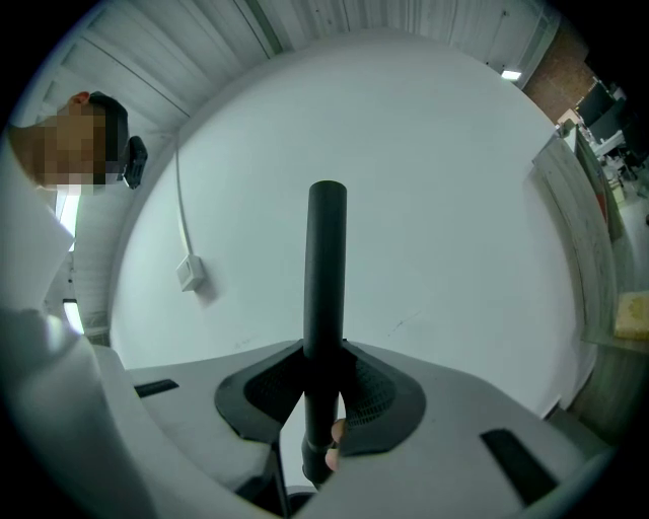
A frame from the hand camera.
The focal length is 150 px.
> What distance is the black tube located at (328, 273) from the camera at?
8.0 cm
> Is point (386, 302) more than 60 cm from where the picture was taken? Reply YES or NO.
NO
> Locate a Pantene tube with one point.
Pantene tube not found
